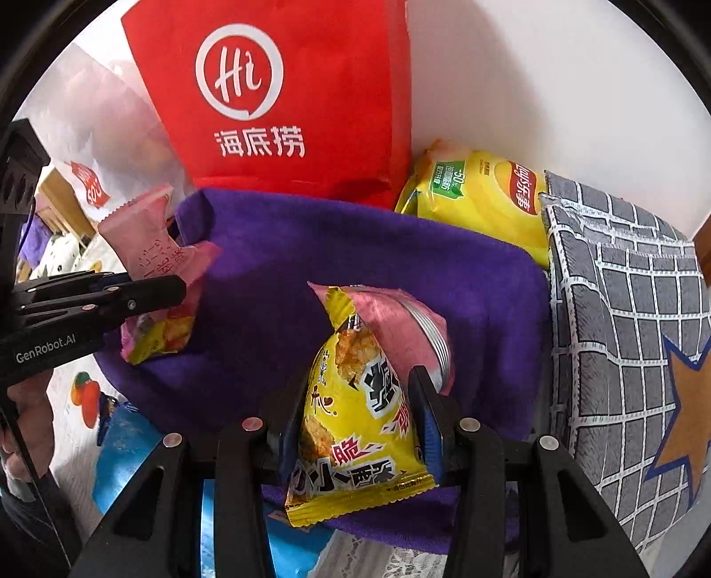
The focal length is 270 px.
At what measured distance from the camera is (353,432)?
0.081 metres

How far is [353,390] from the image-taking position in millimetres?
84

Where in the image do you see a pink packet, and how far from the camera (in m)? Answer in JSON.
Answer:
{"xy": [409, 329], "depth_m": 0.129}

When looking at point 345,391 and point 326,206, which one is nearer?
point 345,391

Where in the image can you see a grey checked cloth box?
[622, 320]

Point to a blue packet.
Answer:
(129,449)

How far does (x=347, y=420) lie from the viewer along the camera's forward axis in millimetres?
82

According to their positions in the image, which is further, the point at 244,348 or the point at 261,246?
the point at 261,246

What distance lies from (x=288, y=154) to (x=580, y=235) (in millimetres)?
234

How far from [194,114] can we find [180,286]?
0.161 m

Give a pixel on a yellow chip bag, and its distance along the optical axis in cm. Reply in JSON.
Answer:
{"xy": [480, 200], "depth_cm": 19.9}

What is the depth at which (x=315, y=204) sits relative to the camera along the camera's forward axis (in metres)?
0.214

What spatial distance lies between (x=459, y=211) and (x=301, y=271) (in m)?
0.136

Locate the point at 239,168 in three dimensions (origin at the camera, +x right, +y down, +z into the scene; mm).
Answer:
(-113, -124, 213)

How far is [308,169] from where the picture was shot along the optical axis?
195 mm

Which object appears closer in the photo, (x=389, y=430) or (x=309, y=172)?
(x=389, y=430)

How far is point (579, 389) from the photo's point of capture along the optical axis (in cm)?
11.1

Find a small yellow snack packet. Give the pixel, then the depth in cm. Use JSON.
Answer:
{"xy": [356, 427], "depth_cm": 8.1}

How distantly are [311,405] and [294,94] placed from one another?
0.595ft

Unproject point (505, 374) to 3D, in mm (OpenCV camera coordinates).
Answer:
(87, 44, 145)

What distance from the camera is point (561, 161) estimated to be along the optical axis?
0.681ft

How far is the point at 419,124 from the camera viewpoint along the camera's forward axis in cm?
23.5
